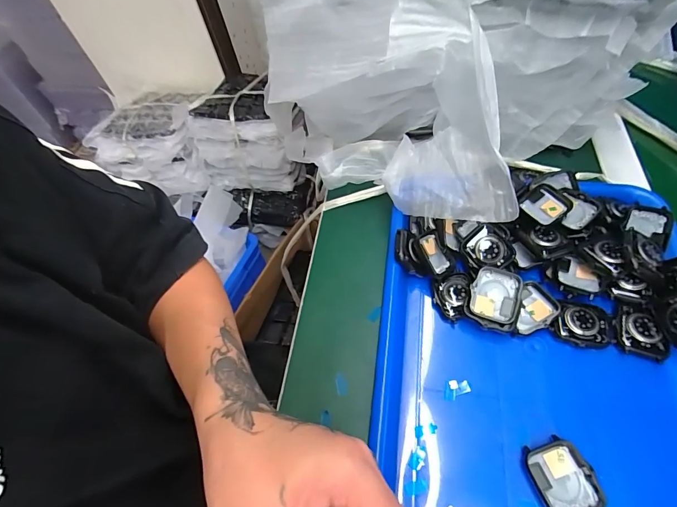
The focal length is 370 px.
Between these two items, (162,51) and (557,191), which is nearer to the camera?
(557,191)

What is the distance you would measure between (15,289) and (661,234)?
0.467 m

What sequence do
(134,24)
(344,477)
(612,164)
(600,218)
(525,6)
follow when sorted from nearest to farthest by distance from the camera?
(344,477)
(525,6)
(600,218)
(612,164)
(134,24)

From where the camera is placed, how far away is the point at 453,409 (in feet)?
0.929

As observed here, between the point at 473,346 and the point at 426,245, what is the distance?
9.8cm

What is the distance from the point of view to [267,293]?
1.000 m

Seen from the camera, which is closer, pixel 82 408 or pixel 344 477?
pixel 344 477

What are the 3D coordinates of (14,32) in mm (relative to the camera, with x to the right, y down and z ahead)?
(-1137, -780, 1284)

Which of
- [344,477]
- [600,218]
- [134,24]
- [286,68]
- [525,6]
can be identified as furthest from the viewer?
[134,24]

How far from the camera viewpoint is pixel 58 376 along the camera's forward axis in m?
0.221

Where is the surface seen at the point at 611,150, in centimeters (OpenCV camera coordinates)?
(29.7, -11.3, 39.3)

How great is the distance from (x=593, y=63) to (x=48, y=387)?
456 millimetres

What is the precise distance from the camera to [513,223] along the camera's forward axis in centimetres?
34.2

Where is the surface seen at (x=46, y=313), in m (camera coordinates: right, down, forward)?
(-0.167, 0.034, 0.210)

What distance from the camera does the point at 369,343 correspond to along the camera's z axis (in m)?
0.324

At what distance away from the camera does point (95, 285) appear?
0.801ft

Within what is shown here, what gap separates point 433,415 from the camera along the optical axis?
0.927ft

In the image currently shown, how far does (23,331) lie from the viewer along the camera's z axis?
20.1cm

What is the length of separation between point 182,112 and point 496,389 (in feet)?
3.343

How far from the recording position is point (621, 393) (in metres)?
0.273

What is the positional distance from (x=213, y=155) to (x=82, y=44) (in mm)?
617

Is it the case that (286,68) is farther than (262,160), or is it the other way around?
(262,160)

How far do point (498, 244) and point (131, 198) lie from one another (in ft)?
1.042
